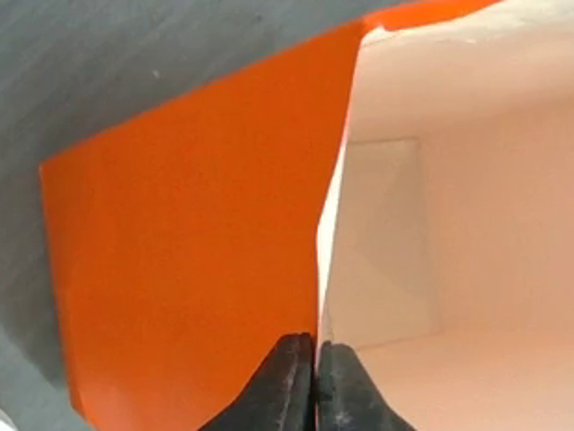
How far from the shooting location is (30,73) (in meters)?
0.36

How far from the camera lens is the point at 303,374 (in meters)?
0.12

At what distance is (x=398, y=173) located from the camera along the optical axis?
435 millimetres

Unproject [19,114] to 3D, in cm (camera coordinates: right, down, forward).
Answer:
(-11.6, -4.4, 35.6)

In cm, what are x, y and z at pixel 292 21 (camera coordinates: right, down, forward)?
(0.3, -9.8, 41.0)

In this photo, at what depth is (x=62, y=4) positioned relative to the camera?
0.36 meters

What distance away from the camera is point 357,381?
11.2cm

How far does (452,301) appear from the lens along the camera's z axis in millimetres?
434

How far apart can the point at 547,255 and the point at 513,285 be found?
2.9 centimetres

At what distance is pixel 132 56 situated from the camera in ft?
1.23

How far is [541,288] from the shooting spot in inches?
14.70

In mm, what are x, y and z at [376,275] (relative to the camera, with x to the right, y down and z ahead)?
(49, 33, 435)

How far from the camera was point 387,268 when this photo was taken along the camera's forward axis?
0.44 meters
